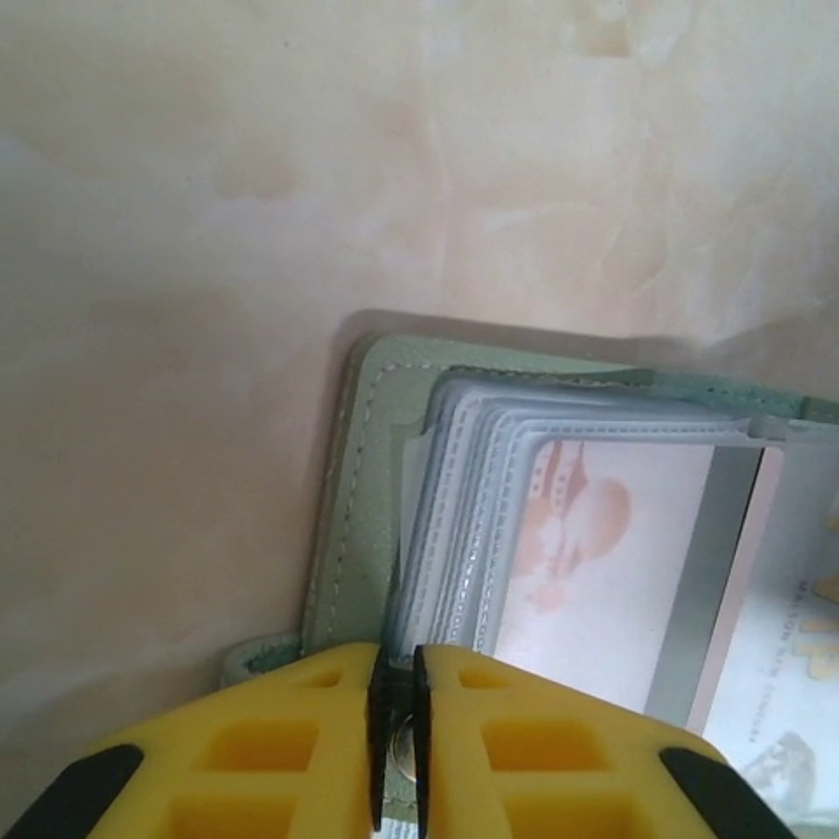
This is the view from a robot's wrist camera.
Q1. Is the pinkish card at <616, 560> situated within 2 centimetres of the tips of the gripper's fingers, straight-line?
A1. nope

Q2. Toward which side of the frame must the card holder at <355, 507> be moved to get to the pinkish card at <616, 560>? Say left or right.
A2. right

Q3. In this image, which way should the gripper move vertically to get farther from the card holder at <355, 507>? Answer up or down.
A3. down

